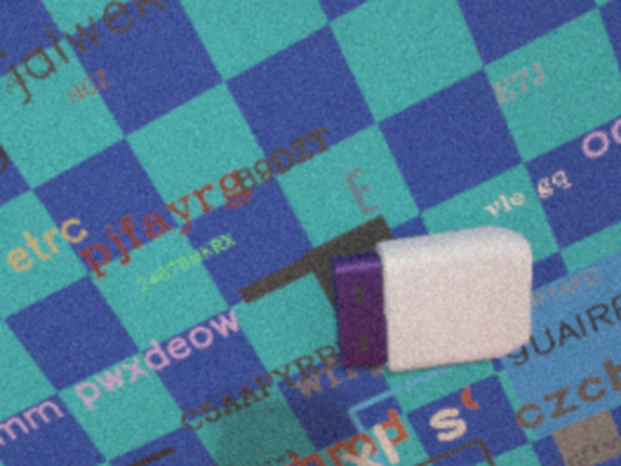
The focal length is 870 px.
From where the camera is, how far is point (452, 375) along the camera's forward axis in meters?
0.235

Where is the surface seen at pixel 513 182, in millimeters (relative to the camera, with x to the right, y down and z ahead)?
(46, -12, 216)

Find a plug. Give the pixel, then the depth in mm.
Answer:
[433, 300], 211 mm

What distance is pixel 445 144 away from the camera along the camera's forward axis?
0.686 ft

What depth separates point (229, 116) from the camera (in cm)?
19.8

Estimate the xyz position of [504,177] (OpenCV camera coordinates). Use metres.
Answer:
(0.044, -0.013, 0.215)

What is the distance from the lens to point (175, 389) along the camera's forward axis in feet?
0.736

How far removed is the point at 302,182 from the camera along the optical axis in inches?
8.15

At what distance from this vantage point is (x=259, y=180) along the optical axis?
20.5 centimetres

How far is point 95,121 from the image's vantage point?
0.193 meters

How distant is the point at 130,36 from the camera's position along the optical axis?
0.187 metres
